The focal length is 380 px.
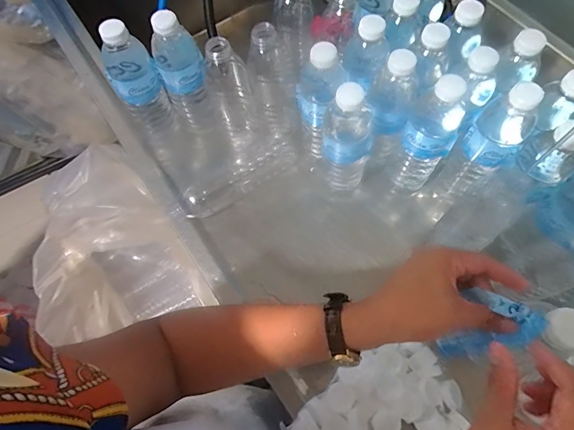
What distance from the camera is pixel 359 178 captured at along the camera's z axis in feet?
1.899

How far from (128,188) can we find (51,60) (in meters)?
0.539

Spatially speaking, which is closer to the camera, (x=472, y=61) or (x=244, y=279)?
(x=472, y=61)

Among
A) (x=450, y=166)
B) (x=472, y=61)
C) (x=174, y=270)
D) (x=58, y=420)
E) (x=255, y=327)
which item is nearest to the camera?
(x=58, y=420)

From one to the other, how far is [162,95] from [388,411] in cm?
52.6

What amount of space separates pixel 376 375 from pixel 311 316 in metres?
0.183

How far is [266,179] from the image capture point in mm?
610

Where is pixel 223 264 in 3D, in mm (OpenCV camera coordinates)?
(-93, 72, 558)

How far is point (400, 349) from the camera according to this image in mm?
484

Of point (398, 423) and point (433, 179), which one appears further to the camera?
point (433, 179)

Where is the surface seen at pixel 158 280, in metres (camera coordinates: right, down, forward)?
(-0.357, 0.181, 1.064)

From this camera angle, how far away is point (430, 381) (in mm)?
466

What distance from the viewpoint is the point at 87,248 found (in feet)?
2.670

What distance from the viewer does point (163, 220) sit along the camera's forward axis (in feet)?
2.794

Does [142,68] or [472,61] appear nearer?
[472,61]

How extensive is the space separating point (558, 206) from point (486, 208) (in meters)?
0.095

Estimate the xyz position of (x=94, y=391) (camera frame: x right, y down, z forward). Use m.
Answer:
(-0.128, 0.118, 0.254)

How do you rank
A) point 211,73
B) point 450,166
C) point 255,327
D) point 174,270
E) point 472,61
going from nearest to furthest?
point 255,327 < point 472,61 < point 211,73 < point 450,166 < point 174,270

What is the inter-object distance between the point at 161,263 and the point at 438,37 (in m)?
0.855

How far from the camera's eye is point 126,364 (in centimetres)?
31.9

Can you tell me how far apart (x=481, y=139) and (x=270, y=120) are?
298 mm

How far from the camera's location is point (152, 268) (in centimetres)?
104.7

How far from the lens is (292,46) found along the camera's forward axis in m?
0.565
